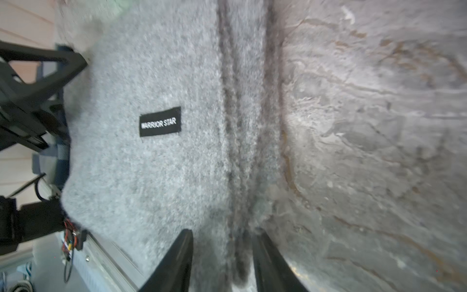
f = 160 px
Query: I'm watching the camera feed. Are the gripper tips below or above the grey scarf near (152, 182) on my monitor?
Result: below
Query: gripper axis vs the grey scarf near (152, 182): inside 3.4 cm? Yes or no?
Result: no
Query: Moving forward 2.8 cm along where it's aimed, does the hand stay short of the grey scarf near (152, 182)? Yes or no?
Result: yes
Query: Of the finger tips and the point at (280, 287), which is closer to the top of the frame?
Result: the finger tips
